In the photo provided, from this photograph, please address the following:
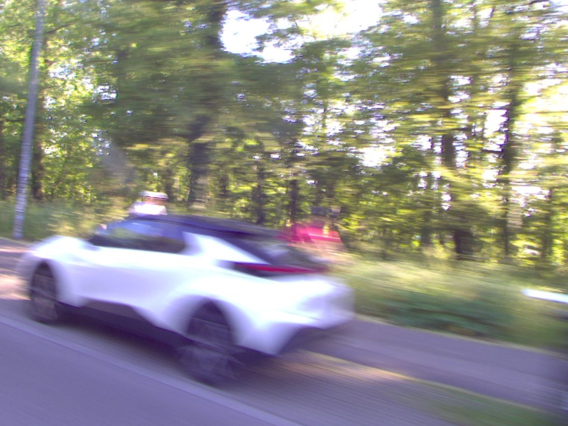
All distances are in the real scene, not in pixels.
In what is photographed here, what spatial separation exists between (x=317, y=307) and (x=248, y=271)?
2.54 feet

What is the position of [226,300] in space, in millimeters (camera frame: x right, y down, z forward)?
(-544, 792, 4558)

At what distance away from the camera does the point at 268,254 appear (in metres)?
4.85

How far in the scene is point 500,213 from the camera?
16.4 m

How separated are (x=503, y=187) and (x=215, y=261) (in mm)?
13719

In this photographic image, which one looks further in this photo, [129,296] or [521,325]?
[521,325]

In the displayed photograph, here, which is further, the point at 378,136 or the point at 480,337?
the point at 378,136

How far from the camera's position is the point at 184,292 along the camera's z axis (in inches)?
191

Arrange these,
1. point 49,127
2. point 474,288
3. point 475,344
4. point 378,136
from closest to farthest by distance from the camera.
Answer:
point 475,344, point 474,288, point 378,136, point 49,127

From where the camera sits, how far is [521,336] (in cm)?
820

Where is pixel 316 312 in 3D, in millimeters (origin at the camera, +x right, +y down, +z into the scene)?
(311, 955, 4918)

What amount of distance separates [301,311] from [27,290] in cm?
378

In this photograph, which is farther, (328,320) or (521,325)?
(521,325)

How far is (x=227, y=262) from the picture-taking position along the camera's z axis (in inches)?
188

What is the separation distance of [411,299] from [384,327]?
788 millimetres

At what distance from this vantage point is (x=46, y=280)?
5.89 metres

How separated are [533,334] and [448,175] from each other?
8893mm

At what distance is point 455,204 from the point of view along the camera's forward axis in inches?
661

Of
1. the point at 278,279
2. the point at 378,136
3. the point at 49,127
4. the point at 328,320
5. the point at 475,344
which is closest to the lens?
the point at 278,279

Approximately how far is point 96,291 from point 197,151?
766cm

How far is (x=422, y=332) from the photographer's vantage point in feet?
27.1

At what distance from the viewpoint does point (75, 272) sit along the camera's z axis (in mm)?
5617

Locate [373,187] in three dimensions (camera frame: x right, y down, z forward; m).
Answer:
(4.06, -1.11, 23.31)
